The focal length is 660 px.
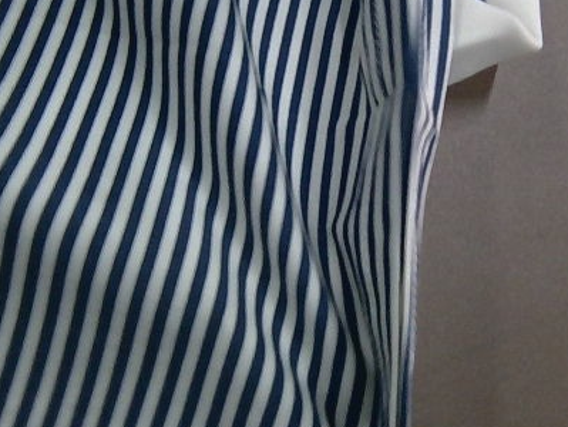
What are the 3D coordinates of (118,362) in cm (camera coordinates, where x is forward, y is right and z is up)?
(17.2, -4.1, -3.7)

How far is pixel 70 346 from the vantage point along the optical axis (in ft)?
0.562

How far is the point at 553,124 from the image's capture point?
8.69 inches

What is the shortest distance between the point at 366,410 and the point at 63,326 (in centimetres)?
8.0

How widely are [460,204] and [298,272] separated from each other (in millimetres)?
64

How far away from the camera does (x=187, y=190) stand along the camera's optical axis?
180mm

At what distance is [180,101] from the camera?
0.602 ft

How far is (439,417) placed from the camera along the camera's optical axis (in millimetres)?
192

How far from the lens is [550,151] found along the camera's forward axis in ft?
0.716

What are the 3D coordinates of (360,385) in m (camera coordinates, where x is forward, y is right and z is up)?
(0.174, 0.020, -0.045)

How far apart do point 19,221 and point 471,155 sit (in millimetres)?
136

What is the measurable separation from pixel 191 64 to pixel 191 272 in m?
0.057

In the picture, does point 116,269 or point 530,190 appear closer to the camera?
point 116,269

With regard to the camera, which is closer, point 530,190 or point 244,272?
point 244,272

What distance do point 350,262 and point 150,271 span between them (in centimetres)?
5.2

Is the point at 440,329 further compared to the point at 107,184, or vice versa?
the point at 440,329

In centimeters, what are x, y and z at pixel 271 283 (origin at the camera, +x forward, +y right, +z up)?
(17.7, -0.3, -1.9)

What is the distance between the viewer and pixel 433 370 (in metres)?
0.194

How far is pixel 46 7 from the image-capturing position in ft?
0.611

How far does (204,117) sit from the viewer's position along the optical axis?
18.1 cm
